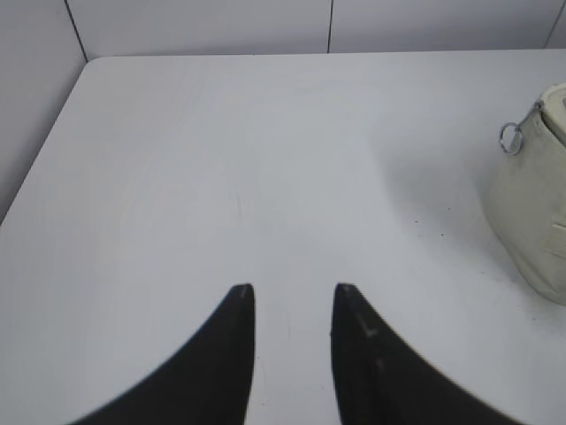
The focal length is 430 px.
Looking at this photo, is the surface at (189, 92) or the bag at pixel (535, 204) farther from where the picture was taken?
surface at (189, 92)
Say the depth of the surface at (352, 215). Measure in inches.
18
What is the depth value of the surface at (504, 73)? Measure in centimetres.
67
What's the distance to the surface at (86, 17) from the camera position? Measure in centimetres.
66
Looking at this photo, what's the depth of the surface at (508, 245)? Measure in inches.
17
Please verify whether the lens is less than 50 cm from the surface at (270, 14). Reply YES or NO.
NO
